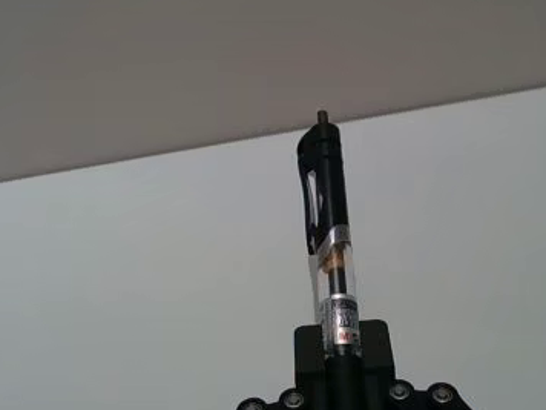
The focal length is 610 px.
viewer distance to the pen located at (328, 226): 186 mm
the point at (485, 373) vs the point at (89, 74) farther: the point at (89, 74)
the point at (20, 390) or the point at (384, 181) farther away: the point at (384, 181)
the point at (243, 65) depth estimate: 319 mm
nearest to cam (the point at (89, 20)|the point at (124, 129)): the point at (89, 20)
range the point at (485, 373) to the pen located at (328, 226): 92 mm
